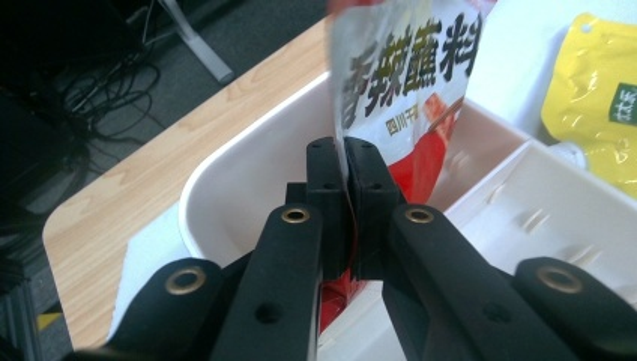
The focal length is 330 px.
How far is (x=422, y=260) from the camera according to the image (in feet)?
0.200

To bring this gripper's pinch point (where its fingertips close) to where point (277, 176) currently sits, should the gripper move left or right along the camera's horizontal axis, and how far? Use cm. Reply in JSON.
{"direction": "left", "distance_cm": 2.3}

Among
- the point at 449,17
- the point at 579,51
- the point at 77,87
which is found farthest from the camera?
the point at 77,87

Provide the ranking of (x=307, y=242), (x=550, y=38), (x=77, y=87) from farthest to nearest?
(x=77, y=87), (x=550, y=38), (x=307, y=242)

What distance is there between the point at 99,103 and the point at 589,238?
165.5cm

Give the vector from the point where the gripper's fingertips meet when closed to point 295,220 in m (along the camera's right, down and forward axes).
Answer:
(-0.010, 0.014, -0.032)

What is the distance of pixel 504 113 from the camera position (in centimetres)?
21.8

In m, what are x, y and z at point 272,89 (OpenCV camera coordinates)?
(-0.042, -0.084, 0.299)

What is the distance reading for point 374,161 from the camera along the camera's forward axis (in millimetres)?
96

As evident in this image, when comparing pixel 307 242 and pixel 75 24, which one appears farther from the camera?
pixel 75 24

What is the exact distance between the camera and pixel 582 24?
226mm

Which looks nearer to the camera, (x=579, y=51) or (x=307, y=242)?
(x=307, y=242)

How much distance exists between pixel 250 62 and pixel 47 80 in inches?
35.06

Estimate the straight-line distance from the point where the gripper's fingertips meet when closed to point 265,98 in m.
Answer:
0.207

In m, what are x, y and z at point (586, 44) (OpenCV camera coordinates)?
(0.180, -0.092, 0.218)

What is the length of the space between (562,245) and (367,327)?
0.106 m

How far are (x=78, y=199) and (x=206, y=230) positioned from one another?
0.755ft

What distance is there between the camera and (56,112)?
1244mm

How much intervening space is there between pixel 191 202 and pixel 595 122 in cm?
22.0

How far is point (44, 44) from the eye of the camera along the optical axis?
4.213ft

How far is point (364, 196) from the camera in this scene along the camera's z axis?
0.271ft

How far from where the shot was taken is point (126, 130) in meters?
1.267

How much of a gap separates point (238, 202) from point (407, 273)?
8.8 centimetres

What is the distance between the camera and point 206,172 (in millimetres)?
124

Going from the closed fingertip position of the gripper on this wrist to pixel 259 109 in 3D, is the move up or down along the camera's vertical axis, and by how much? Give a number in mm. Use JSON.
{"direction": "up", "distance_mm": 59}

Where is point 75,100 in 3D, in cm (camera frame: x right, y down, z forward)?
(-106.0, -35.2, 141.1)
